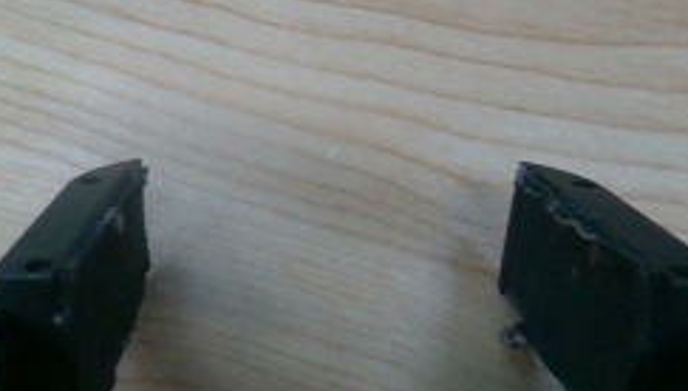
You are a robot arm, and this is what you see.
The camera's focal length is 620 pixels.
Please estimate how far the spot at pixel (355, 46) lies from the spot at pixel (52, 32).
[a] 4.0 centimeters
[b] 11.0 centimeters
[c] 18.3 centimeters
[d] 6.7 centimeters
[d] 6.7 centimeters
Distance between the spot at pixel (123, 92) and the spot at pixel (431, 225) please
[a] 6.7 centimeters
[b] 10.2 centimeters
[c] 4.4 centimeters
[a] 6.7 centimeters
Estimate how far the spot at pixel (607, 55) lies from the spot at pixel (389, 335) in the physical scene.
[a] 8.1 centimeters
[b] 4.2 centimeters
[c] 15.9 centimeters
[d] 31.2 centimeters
[a] 8.1 centimeters
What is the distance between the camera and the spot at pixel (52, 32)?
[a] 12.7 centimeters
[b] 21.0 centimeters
[a] 12.7 centimeters
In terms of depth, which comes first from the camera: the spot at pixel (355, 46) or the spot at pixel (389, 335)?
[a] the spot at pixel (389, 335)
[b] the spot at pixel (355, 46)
[a] the spot at pixel (389, 335)
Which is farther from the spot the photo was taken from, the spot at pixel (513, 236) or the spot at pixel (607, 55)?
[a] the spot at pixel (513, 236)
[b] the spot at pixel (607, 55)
[b] the spot at pixel (607, 55)
